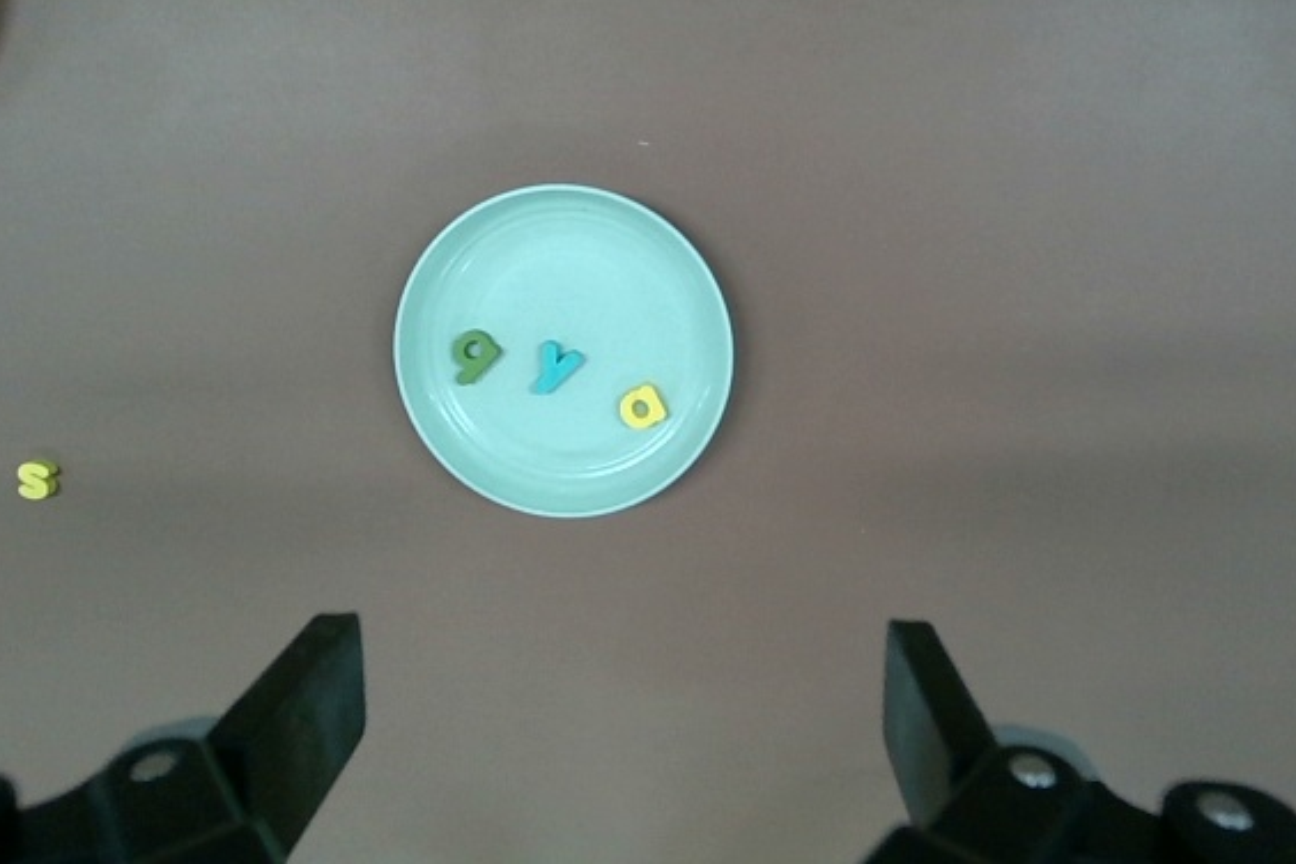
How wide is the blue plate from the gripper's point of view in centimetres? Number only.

19.8

